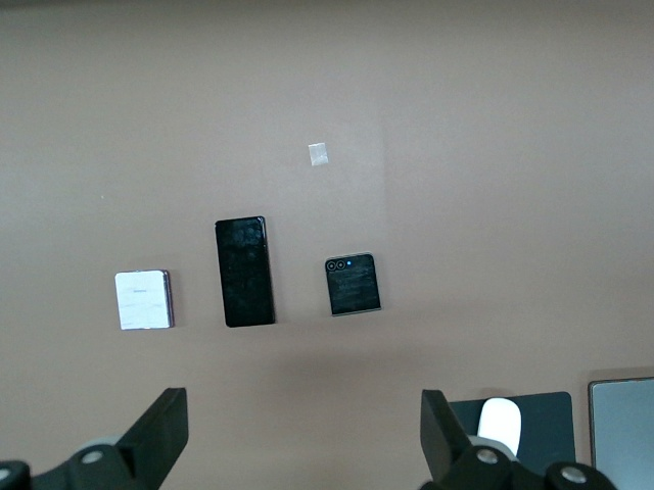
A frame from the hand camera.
Operator: If the long slim black phone located at column 241, row 242 were pulled directly toward the small squarish black phone located at column 351, row 273, would it move to the left or right in the image?
Robot: right
Operator: Which side of the gripper, left or right, faces away from the long slim black phone located at column 241, row 242 in the camera image?
Robot: right
